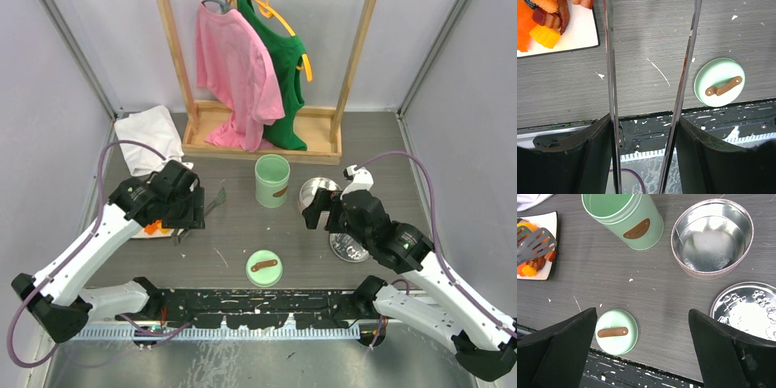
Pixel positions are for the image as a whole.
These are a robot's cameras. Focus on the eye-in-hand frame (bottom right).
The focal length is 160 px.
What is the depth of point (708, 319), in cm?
11.0
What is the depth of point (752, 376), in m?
0.065
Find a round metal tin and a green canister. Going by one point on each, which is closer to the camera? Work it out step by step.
Round metal tin: at (712, 273), depth ≈ 27.4 cm
Green canister: at (614, 232), depth ≈ 30.5 cm
Compare the depths: 27.4 < 30.5
Closer to the camera: round metal tin
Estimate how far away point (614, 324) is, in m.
0.374
